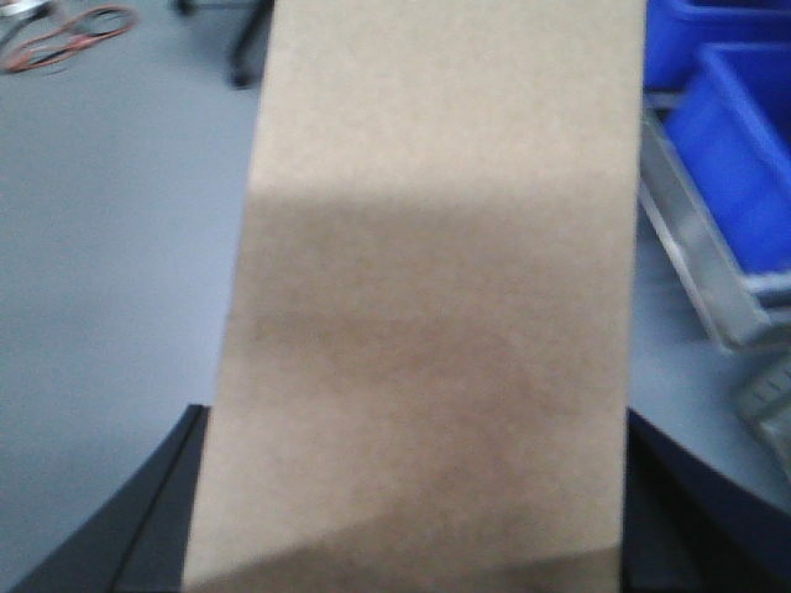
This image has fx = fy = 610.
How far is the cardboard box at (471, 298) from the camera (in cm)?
8.5
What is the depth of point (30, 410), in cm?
121.7
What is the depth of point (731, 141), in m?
0.95
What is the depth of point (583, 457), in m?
0.08
